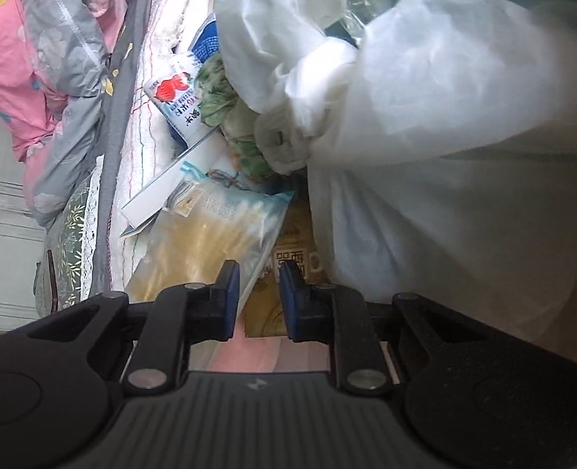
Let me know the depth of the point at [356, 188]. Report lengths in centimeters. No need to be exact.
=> 12 cm or so.
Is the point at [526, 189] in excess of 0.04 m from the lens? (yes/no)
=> Yes
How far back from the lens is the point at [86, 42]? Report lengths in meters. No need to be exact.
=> Around 0.70 m.
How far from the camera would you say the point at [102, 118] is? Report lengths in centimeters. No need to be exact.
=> 73 cm.
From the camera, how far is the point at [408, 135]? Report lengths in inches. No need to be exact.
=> Its depth is about 3 in.
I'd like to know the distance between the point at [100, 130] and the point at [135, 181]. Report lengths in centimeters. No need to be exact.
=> I get 55 cm.
